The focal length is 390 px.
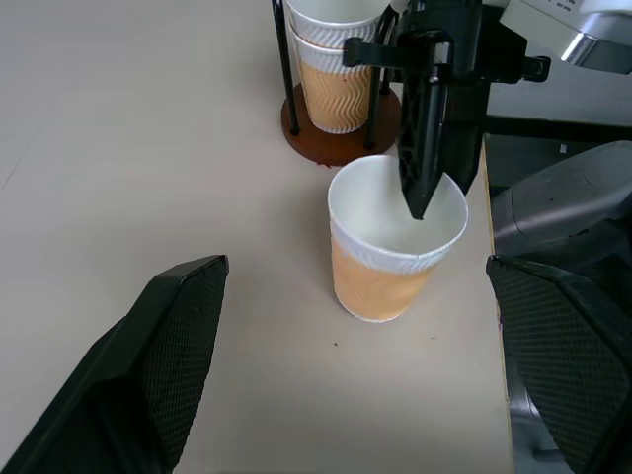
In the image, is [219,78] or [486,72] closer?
[486,72]

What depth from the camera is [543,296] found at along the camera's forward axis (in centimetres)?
7.9

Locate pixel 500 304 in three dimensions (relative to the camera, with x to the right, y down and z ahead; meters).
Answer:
(0.047, 0.017, 0.099)

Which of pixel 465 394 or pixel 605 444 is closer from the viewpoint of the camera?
pixel 605 444

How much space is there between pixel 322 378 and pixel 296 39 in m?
0.217

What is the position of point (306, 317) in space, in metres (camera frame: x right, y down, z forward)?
(-0.006, 0.053, 0.262)

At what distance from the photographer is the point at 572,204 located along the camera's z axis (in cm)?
41.9

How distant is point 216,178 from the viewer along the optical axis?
0.317m

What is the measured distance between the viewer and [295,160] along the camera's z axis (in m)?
0.323

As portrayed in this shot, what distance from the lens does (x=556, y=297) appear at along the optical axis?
0.075 metres

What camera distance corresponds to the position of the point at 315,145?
318 mm

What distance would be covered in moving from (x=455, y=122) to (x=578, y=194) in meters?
0.306

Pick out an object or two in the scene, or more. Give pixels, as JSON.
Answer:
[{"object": "loose paper cup", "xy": [396, 242]}, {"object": "wire cup holder", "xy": [342, 137]}]

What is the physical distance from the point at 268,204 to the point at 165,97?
15.6cm

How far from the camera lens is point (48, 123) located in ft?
1.147

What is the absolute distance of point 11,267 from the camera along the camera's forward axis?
28.6 centimetres

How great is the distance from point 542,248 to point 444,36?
1.265ft
